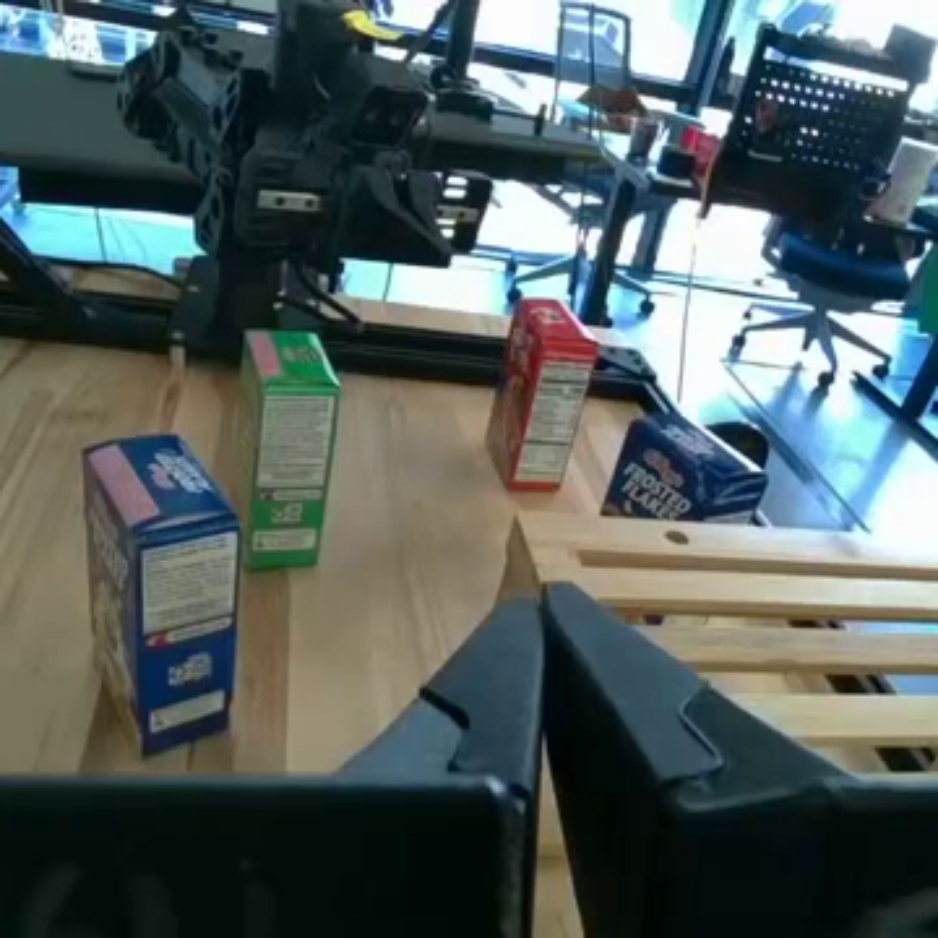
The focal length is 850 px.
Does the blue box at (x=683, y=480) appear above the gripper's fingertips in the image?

yes

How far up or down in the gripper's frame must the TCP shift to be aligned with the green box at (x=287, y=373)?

down: 53 mm

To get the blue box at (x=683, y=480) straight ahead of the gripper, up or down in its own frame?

down

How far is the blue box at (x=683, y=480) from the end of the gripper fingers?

about 363 mm

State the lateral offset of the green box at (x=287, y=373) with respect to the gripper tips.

left: 104 mm

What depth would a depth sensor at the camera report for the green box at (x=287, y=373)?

about 445 mm

